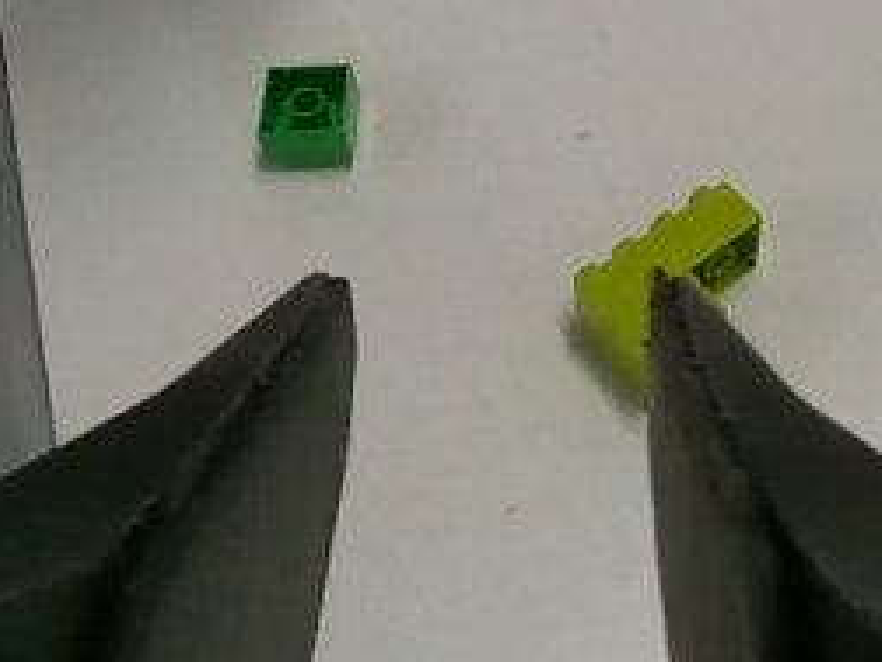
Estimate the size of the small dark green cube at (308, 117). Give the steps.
Physical size ≈ 3.8 cm
Opposite edges: (308, 68), (308, 166)
Apparent size = 166 - 68 = 98 px
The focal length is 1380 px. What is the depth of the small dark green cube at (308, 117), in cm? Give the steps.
Depth = focal length * physical size / apparent size = 1380 * 3.8 / 98 = 53.5 cm
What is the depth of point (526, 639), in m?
0.40
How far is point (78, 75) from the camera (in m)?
0.54
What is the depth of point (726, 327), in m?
0.13
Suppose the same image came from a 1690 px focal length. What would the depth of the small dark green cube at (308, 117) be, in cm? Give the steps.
Depth = focal length * physical size / apparent size = 1690 * 3.8 / 98 = 65.5 cm
